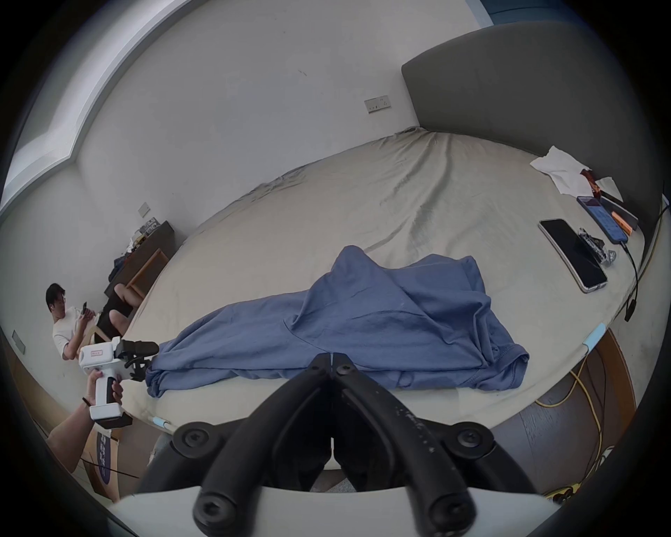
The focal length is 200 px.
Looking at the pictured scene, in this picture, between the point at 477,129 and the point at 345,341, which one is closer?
the point at 345,341

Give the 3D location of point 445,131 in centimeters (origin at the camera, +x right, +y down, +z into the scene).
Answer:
(63.4, -79.1, 85.2)

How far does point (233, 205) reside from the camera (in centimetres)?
130.1

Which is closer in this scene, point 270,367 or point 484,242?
point 270,367

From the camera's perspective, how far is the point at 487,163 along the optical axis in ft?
1.393

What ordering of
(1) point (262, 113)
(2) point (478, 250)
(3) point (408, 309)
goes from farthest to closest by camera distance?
(1) point (262, 113) > (2) point (478, 250) > (3) point (408, 309)

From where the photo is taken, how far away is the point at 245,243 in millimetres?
597

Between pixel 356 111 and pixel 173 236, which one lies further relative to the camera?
pixel 173 236

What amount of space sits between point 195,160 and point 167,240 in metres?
0.758

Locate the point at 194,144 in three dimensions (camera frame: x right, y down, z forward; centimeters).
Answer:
(-105.9, -93.5, 104.8)

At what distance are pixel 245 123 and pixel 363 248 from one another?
4.494ft

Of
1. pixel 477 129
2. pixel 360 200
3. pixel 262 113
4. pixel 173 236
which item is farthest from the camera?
pixel 173 236

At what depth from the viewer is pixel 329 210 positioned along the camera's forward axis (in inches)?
20.67

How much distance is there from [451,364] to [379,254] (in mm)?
212

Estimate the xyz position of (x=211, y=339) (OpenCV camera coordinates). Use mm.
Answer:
(-188, 107, 251)

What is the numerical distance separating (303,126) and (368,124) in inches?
17.59

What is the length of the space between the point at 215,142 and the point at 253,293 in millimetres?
1394

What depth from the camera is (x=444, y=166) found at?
47.8 cm

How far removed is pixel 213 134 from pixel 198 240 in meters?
0.799

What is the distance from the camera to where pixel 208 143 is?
1070mm

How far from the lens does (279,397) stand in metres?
0.064

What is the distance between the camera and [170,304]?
1.741ft

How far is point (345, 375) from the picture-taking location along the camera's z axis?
0.264 ft
